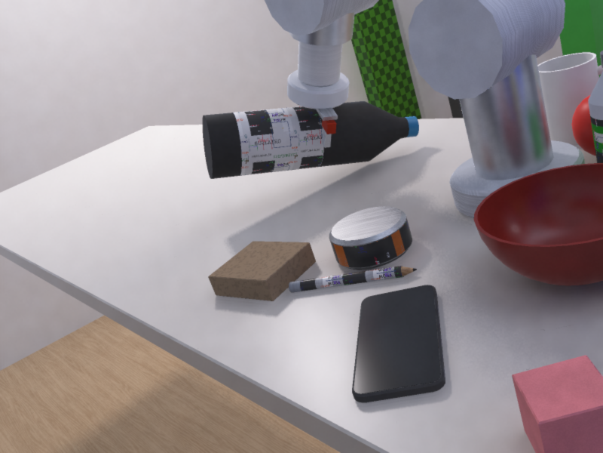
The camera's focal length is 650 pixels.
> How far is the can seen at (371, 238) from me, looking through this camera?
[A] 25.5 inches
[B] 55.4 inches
A
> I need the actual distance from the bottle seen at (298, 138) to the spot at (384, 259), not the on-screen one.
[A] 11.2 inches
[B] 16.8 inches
A
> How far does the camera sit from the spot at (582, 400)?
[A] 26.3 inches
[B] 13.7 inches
B
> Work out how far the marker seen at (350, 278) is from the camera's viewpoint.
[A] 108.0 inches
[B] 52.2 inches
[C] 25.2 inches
C
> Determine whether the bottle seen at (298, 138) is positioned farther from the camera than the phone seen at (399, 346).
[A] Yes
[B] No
A
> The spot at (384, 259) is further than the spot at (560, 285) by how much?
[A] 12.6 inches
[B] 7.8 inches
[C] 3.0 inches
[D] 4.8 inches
D
